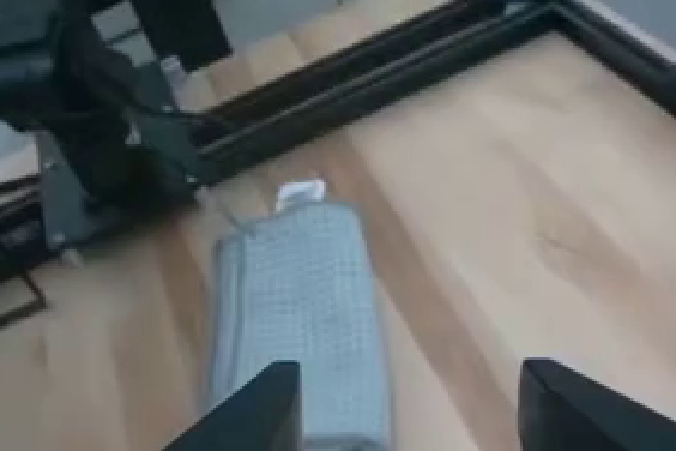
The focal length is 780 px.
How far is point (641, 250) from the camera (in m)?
0.45
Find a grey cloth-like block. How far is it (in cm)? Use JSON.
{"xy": [298, 313], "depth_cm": 46.2}
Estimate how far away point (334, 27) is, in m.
0.71
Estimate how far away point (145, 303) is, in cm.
53.3
